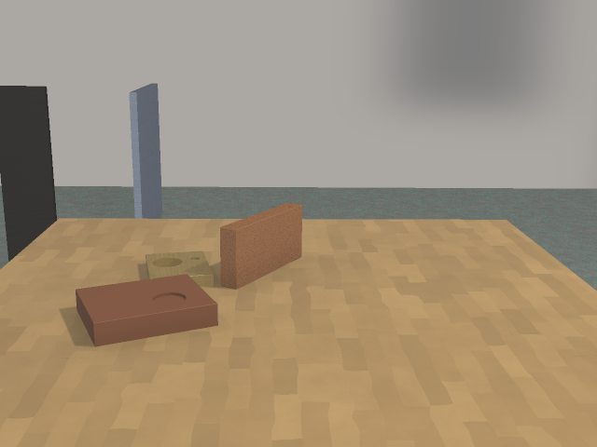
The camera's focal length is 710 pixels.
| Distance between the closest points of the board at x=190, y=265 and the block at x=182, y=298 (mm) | 20 |
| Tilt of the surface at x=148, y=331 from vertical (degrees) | 0 |
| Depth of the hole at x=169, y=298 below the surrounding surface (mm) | 3 |
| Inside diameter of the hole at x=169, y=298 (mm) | 35 |
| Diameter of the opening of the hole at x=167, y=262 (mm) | 38 |
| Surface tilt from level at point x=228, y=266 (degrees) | 90 |
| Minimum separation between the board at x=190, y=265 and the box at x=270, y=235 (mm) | 9 |
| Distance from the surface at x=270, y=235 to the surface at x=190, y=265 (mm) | 106 |
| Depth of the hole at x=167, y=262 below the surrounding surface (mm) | 10 |
